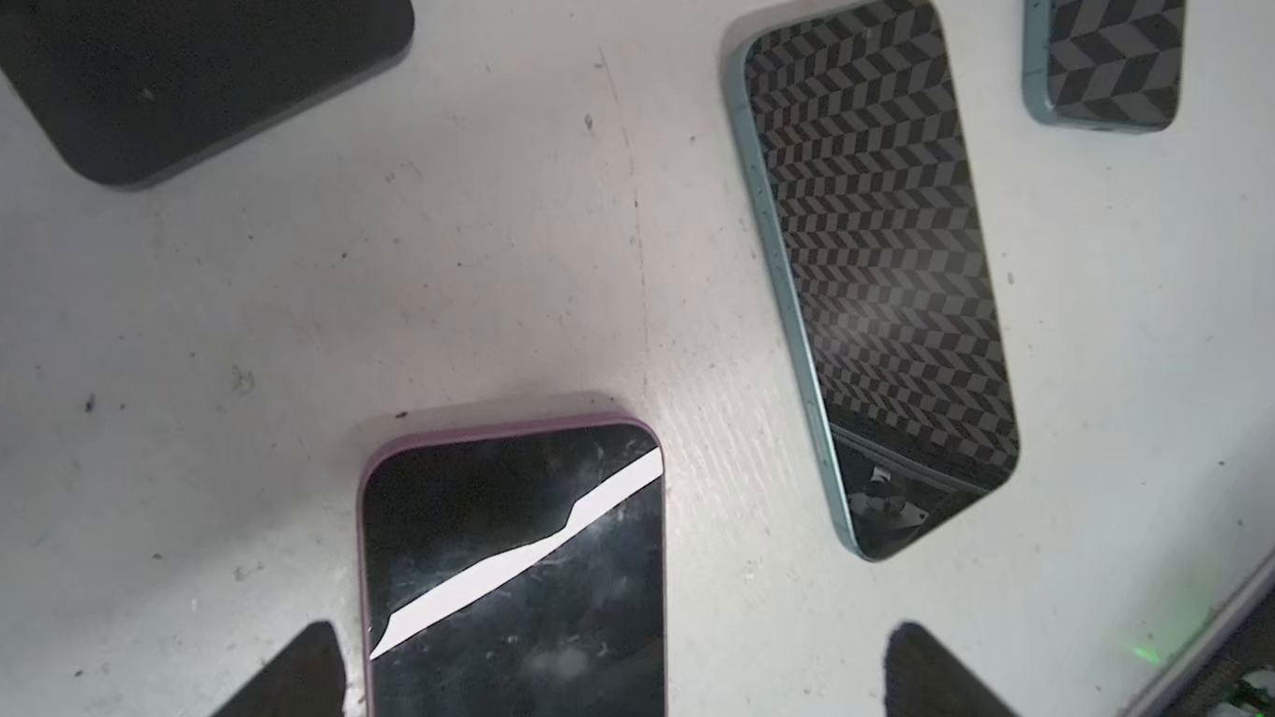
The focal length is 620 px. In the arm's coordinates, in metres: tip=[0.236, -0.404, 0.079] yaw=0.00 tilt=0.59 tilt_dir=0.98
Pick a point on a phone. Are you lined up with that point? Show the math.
Phone: at (509, 520)
Going straight down, the gripper lands at: (509, 535)
Gap right in the picture ≈ 0.001 m
Gap up in the picture ≈ 0.003 m
Picture right, in the arm's axes = (cos(yaw), sin(yaw)) = (cos(0.00), sin(0.00)) = (1.000, 0.000)
Picture up, in the arm's axes = (-sin(yaw), cos(yaw)) = (0.000, 1.000)
Move = gap right * picture right + gap up * picture up = 0.001 * (1.000, 0.000) + 0.003 * (0.000, 1.000) = (0.001, 0.003) m
New position = tip + move = (0.236, -0.404) + (0.001, 0.003) = (0.237, -0.401) m
Distance to move = sqrt(0.001^2 + 0.003^2) = 0.003 m
Lined up (within 0.02 m)? 0.003 < 0.02, so yes
